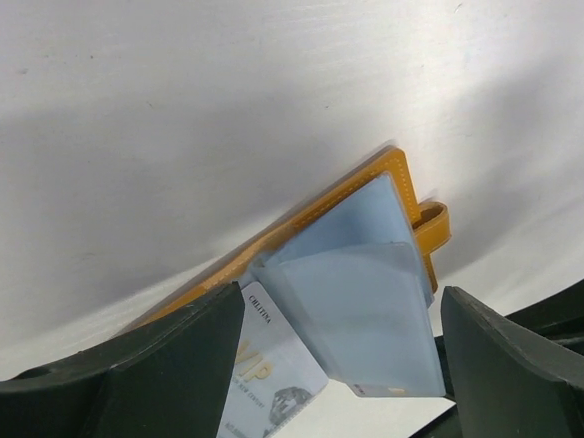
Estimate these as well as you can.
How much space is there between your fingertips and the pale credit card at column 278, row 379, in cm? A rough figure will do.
The pale credit card at column 278, row 379 is located 8 centimetres from the end effector's fingertips.

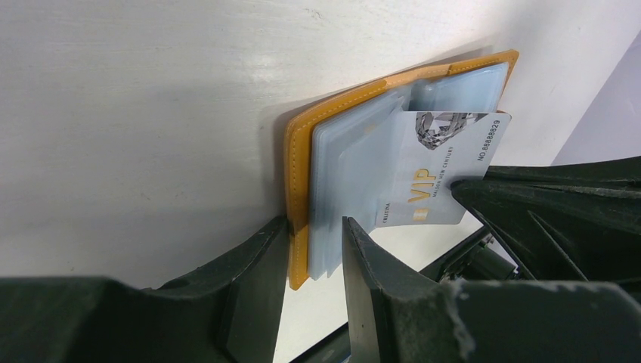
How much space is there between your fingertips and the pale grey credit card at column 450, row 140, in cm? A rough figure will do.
The pale grey credit card at column 450, row 140 is located 8 centimetres from the end effector's fingertips.

